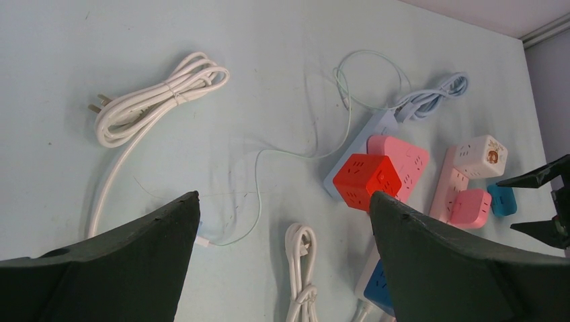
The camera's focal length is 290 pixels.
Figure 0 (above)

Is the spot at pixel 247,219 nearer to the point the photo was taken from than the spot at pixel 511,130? Yes.
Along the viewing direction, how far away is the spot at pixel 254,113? Approximately 16.6 inches.
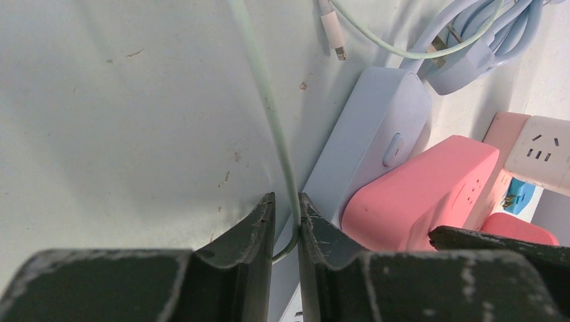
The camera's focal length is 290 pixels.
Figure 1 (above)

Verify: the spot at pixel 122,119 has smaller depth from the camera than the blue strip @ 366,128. Yes.
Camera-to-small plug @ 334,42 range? Approximately 5.5 inches.
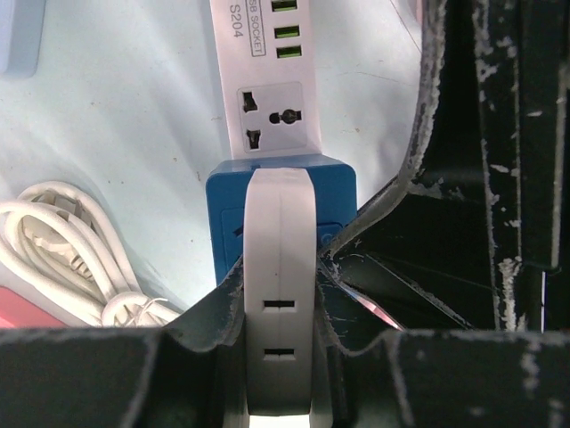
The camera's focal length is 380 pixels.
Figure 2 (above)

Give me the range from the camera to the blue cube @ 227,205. Approximately 5.8 inches.
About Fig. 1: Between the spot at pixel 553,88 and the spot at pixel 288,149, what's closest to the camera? The spot at pixel 288,149.
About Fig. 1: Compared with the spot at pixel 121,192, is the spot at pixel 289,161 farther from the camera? Yes.
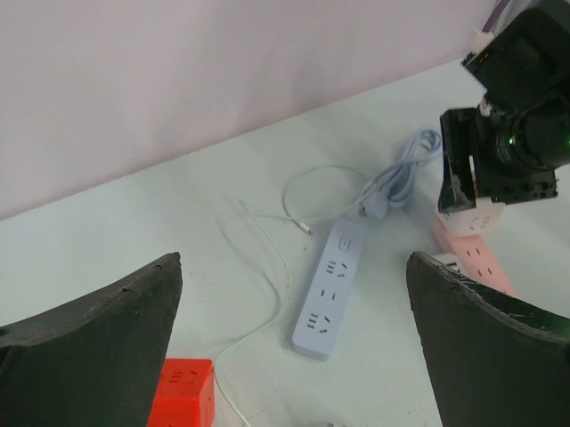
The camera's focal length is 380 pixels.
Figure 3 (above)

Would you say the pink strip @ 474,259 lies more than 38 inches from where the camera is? No.
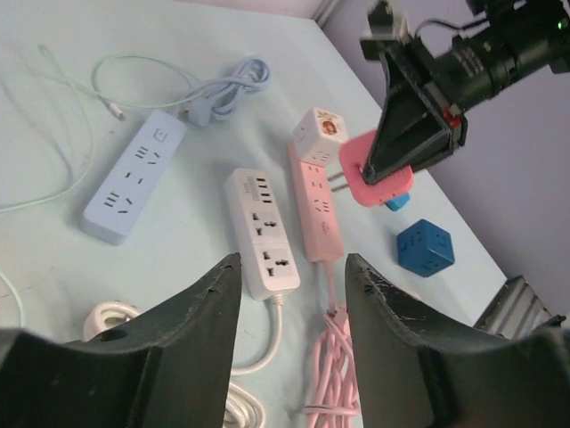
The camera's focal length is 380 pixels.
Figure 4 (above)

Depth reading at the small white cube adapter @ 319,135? Approximately 19.7 inches.
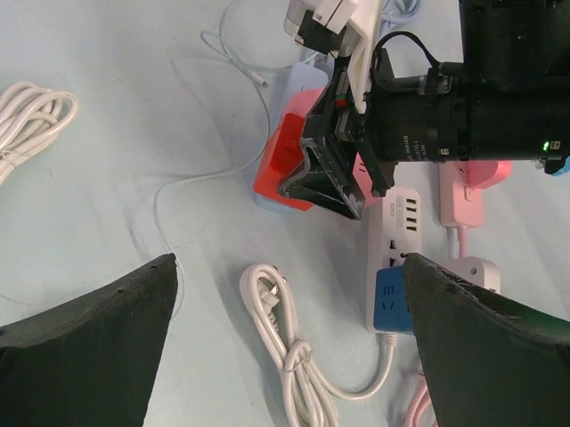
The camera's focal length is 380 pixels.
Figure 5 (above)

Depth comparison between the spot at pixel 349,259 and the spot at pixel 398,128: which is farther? The spot at pixel 349,259.
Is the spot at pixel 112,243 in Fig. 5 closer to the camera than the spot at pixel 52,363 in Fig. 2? No.
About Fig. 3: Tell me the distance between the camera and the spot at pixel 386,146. Approximately 24.3 inches.
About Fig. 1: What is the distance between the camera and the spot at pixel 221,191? Approximately 5.3 inches.
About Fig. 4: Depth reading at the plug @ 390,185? Approximately 13.1 inches.
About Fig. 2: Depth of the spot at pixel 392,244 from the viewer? Approximately 4.4 inches.
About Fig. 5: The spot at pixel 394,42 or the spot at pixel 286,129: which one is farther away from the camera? The spot at pixel 394,42.
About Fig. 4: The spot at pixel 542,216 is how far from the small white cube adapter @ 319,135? Approximately 20.0 inches.
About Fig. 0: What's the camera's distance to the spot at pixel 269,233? Approximately 15.6 inches.
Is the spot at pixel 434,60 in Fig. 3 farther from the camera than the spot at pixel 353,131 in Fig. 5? Yes.
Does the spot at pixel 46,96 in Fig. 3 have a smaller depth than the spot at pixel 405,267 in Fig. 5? No.
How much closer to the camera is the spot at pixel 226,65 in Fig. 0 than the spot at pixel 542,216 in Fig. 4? 11.7 inches.
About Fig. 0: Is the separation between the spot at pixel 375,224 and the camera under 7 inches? Yes.
